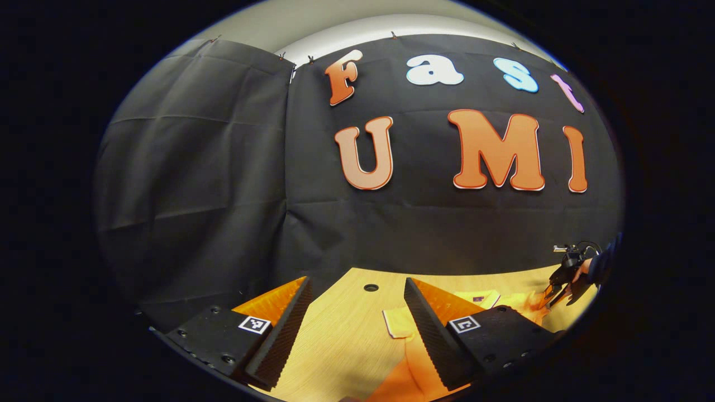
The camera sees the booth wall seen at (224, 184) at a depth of 61.5 cm.
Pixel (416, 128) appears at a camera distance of 59.9 cm.
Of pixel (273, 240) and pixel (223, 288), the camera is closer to pixel (223, 288).
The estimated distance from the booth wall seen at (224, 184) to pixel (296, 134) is 48.8 cm.
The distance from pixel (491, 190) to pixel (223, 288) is 118.7 cm.
